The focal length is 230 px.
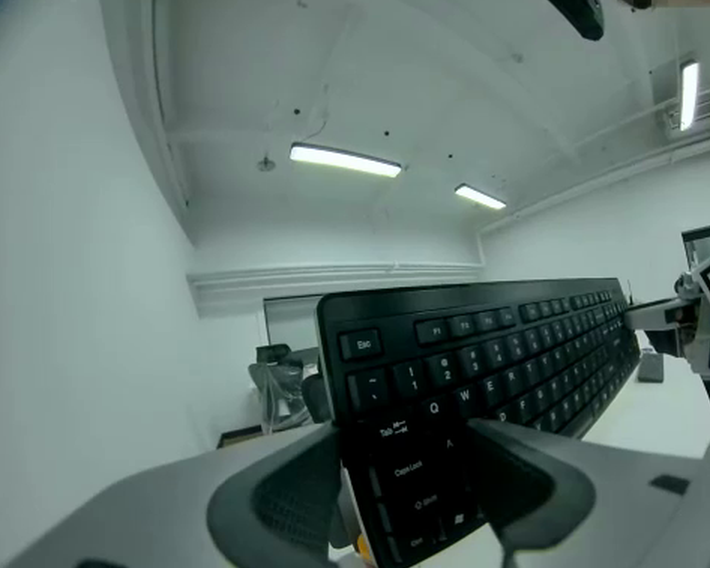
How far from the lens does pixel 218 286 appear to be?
2949 mm

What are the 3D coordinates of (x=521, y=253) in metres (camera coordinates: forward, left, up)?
(3.782, -3.246, 0.710)

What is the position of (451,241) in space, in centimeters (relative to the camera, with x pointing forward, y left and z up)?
(452.6, -199.4, 95.0)

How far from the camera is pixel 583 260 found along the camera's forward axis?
272.1 centimetres

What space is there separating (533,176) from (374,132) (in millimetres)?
3080

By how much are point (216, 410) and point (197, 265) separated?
190.0 centimetres

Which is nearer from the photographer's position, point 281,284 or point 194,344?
point 194,344

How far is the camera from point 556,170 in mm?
3014

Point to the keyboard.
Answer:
(515, 359)

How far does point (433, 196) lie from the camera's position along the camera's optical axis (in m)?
3.904

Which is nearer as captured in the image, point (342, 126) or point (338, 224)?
point (342, 126)

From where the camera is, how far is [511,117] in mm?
2263

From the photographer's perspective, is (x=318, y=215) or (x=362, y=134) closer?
(x=362, y=134)

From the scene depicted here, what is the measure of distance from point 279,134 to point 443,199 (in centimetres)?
294.5

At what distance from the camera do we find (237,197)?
3.244m

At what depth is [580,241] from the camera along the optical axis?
2768 millimetres

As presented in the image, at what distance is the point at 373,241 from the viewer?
12.736 ft

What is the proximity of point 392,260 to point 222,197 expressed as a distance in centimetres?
283.0
